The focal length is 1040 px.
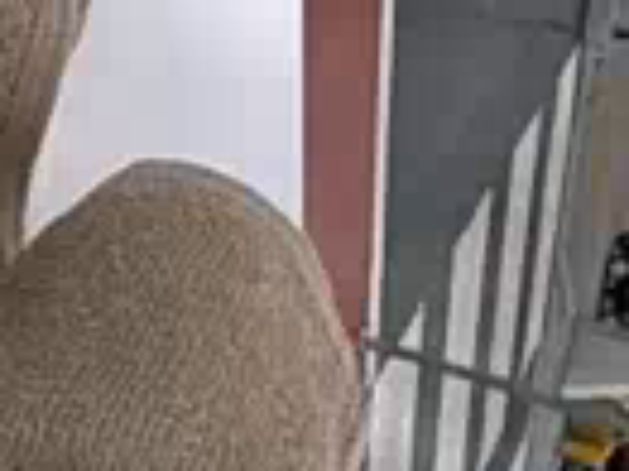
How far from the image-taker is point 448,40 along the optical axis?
348.1 cm

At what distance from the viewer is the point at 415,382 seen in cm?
401.5

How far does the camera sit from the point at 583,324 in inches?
294.62

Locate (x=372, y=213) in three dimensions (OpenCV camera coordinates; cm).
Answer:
(15.6, -7.0, 319.4)

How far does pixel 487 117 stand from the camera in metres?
4.110

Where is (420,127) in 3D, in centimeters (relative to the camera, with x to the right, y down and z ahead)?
(32.0, -35.0, 341.6)

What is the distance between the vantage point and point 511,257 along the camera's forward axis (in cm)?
504.5

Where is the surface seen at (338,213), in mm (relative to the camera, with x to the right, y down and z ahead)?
(54, -65, 2957)

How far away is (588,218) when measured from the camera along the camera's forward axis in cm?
668.7

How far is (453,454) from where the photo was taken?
4767 millimetres

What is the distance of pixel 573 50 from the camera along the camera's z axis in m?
5.301

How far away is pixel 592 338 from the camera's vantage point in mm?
7752
